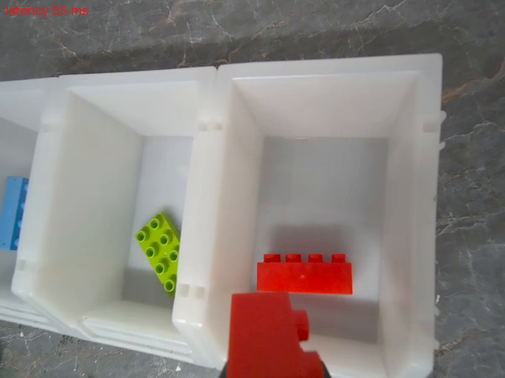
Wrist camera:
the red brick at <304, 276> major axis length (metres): 0.06
